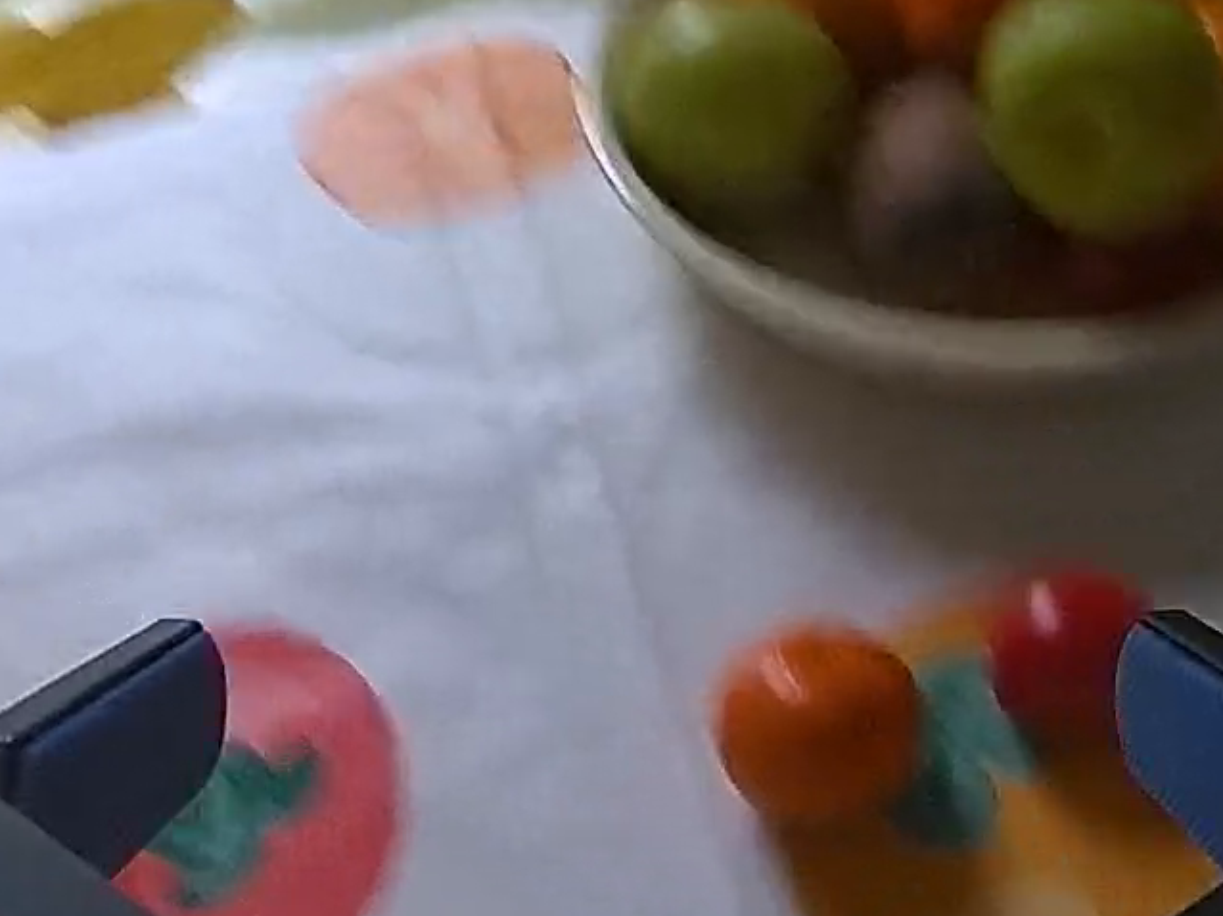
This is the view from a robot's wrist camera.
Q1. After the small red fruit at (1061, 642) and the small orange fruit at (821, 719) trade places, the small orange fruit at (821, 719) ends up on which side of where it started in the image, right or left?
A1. Right

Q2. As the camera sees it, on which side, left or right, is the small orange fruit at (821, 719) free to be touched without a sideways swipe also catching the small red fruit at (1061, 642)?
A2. Left

